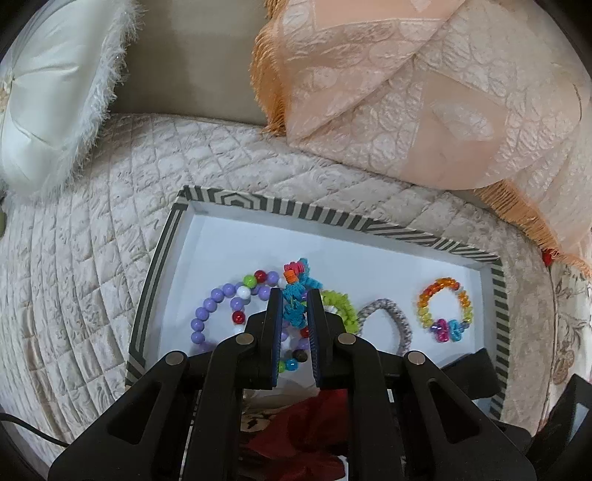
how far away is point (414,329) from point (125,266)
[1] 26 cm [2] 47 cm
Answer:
[1]
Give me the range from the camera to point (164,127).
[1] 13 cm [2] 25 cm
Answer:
[2]
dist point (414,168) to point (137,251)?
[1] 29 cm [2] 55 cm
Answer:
[1]
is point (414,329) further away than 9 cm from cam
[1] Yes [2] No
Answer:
[1]
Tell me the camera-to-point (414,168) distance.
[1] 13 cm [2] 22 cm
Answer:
[2]
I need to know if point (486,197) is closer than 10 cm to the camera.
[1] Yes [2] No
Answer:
[2]
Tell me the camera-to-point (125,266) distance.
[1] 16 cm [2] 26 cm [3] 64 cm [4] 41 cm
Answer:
[1]
